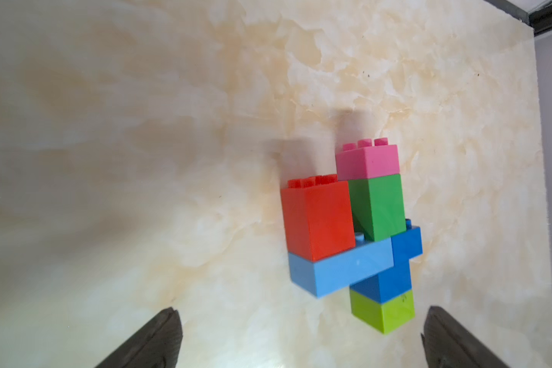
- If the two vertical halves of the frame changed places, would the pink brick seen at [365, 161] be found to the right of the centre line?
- No.
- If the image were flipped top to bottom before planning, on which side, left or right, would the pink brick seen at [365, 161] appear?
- Right.
